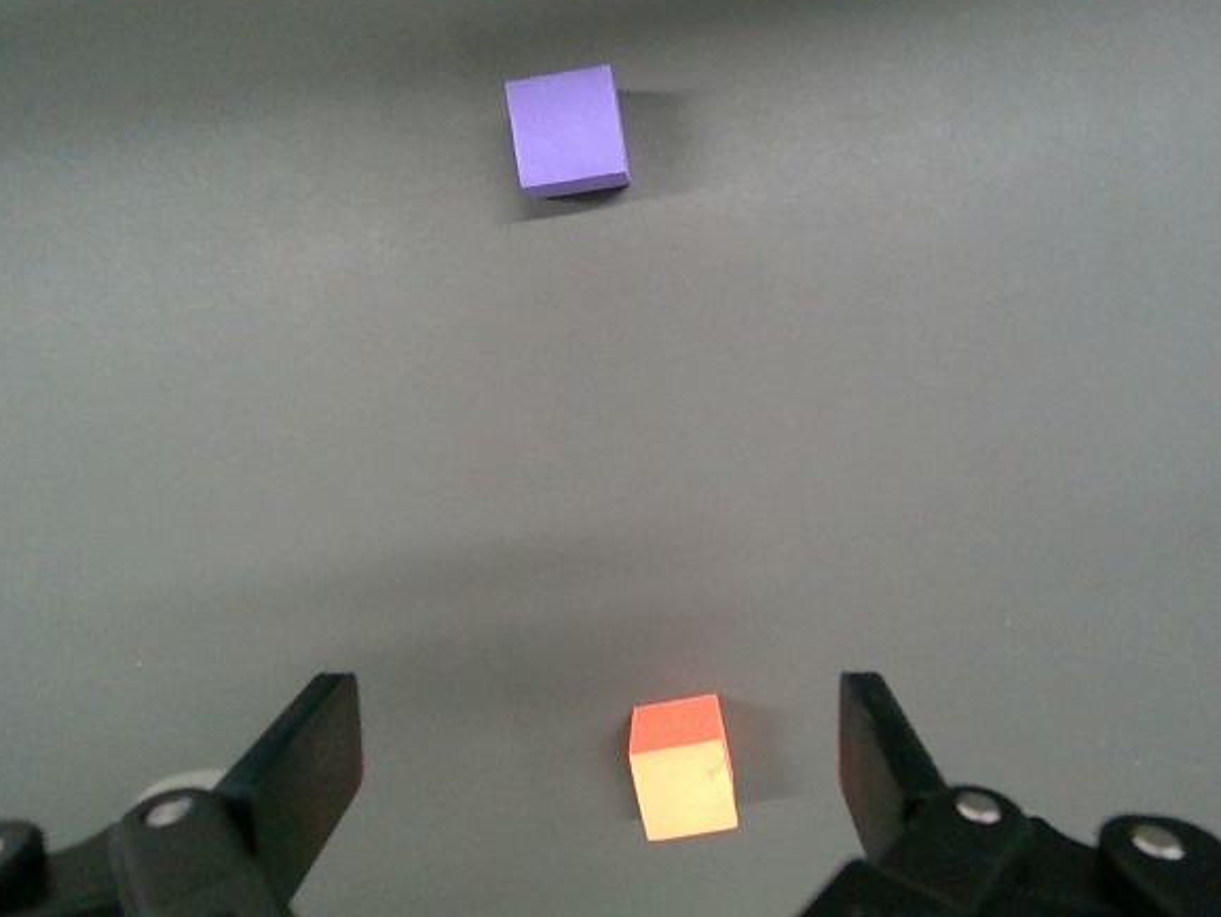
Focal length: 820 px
How wide should I open the fingers to get around the orange block? Answer in a sentence.
=> A gripper closing on the orange block needs an opening of about 6 cm.
